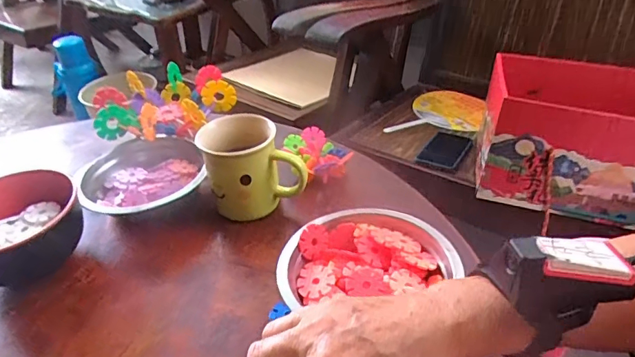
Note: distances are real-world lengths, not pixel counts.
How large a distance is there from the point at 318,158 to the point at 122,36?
167.0 cm

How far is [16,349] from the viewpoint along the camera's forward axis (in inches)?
15.32

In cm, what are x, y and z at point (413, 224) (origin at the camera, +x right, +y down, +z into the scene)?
(8.7, 4.1, 43.1)

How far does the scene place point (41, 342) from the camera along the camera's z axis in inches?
15.58

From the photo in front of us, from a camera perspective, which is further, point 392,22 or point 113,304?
point 392,22

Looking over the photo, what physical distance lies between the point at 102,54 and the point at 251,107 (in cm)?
133.6

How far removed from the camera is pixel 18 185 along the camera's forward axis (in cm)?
47.0

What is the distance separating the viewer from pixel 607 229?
750mm

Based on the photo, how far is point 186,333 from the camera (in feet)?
1.305

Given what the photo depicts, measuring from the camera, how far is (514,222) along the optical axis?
0.794 metres

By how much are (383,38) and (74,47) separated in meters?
0.954

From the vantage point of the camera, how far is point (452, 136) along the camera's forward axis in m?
1.000

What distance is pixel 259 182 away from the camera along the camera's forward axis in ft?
1.581

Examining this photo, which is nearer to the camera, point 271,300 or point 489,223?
point 271,300

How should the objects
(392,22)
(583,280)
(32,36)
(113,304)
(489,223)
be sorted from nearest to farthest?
(583,280)
(113,304)
(489,223)
(392,22)
(32,36)

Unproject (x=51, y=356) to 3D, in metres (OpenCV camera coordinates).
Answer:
(-0.214, 0.144, 0.384)

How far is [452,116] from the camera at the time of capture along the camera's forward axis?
3.527ft

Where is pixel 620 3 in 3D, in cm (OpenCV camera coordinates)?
(70.5, -40.8, 110.7)

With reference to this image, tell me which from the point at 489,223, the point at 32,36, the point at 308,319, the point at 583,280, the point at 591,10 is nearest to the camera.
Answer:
the point at 583,280

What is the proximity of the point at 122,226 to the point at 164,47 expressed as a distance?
1013 mm

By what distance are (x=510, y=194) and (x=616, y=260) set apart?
1.760 feet

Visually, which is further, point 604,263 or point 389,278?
point 389,278

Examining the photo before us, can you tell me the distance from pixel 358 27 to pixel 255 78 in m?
0.396
